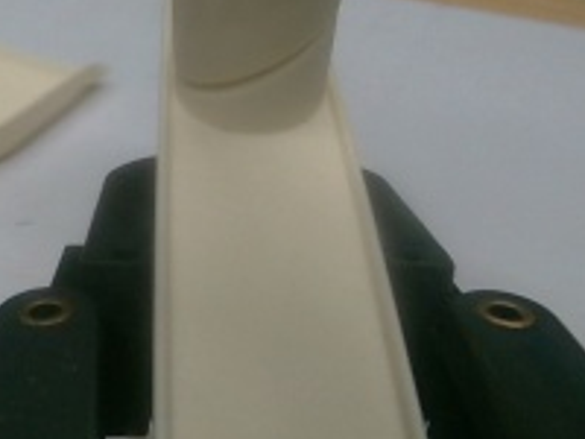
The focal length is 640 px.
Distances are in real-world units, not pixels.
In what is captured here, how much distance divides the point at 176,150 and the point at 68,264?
0.073 feet

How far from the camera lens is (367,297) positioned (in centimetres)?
7.9

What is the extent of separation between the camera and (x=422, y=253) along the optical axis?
0.088 metres

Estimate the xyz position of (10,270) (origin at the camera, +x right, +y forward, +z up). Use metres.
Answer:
(-0.108, 0.232, -0.020)

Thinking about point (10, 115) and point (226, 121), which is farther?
point (10, 115)

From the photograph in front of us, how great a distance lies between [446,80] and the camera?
0.346 meters

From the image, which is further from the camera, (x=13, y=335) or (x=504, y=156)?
(x=504, y=156)

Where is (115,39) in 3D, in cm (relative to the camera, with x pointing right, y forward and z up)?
(-10.5, 36.4, 10.7)

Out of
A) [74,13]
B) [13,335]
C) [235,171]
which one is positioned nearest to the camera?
[13,335]

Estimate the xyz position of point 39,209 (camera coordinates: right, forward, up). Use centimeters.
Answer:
(-10.7, 25.7, 0.4)

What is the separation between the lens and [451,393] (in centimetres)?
7.4

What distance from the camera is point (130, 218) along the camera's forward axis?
0.088 metres

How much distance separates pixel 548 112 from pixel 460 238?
4.21 inches

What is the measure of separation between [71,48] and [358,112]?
0.561 ft

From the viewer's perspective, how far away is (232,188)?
0.285ft

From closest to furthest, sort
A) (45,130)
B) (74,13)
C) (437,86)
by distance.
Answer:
(45,130)
(437,86)
(74,13)

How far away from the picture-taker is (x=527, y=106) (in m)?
0.331

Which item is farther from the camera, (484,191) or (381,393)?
(484,191)

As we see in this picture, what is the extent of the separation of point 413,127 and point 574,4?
0.219 m

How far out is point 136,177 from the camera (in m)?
0.098

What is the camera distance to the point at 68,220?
25.4 centimetres
